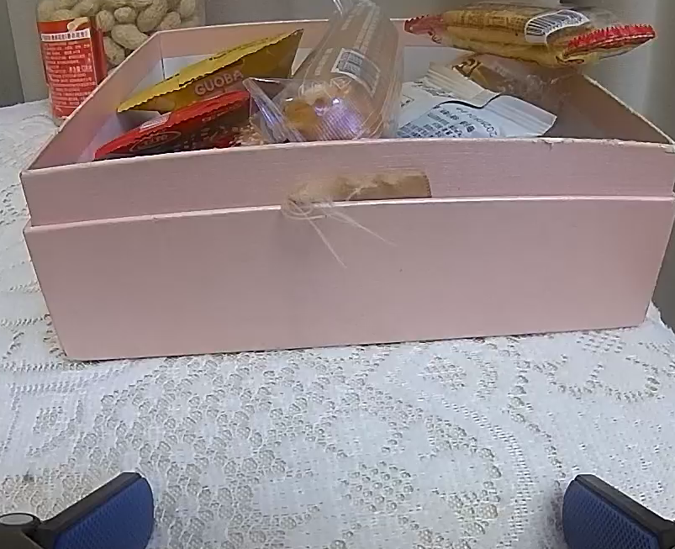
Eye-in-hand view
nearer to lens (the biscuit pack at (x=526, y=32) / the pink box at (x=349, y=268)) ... The pink box.
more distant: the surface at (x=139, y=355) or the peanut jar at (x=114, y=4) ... The peanut jar at (x=114, y=4).
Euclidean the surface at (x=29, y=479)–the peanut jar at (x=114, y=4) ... 30.4 cm.
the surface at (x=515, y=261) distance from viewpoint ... 18.5 cm.
